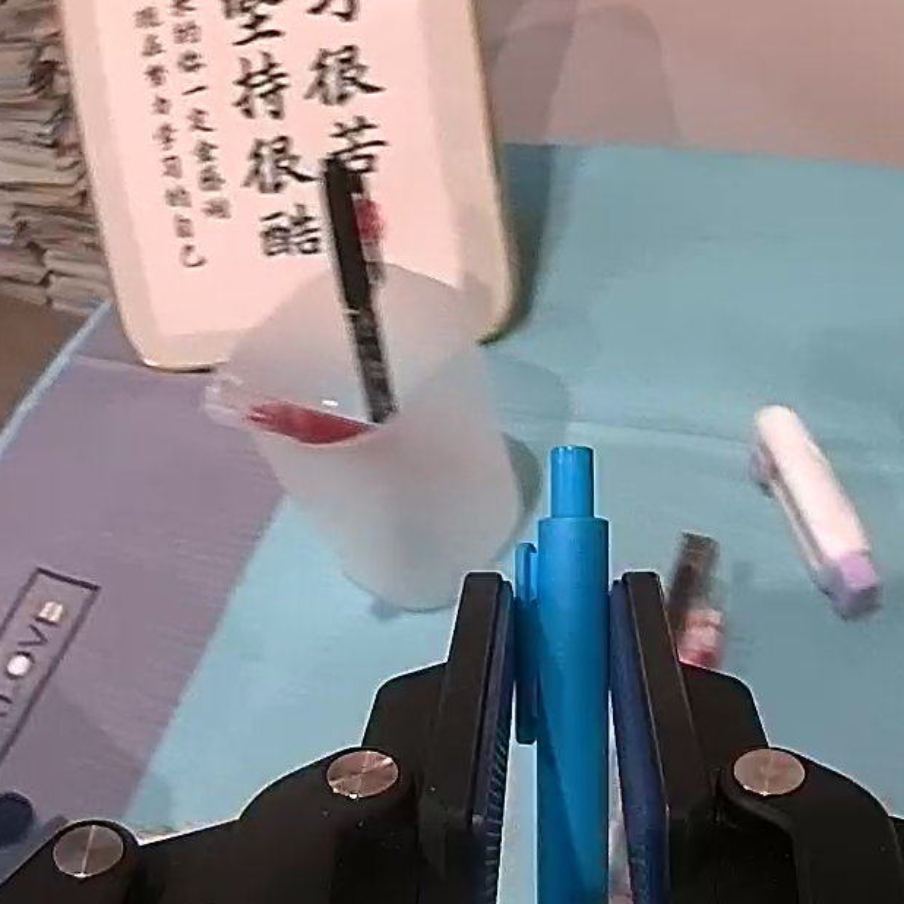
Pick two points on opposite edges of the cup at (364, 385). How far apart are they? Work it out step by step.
Physical size ≈ 10.8 cm
Edges: (289, 294), (499, 549)
Apparent size = √((499 − 289)² + (549 − 294)²) = 330 px
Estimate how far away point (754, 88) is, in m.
0.63
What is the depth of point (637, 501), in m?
0.32
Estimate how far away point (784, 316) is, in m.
0.37
